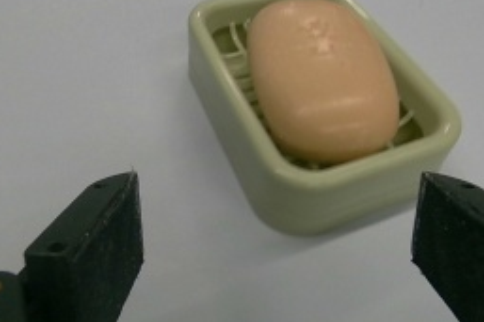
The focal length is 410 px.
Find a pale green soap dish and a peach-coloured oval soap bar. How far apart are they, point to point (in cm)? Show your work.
Pale green soap dish: pixel (306, 198), depth ≈ 14.8 cm
Peach-coloured oval soap bar: pixel (322, 78), depth ≈ 15.6 cm
Gap across the image ≈ 4.6 cm
Depth gap = 15.6 - 14.8 = 0.8 cm
Total distance = sqrt(gap across the image^2 + depth gap^2) = sqrt(4.6^2 + 0.8^2) = 4.7 cm
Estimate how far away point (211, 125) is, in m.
0.197
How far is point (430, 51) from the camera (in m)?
0.232
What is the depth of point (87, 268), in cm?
7.0
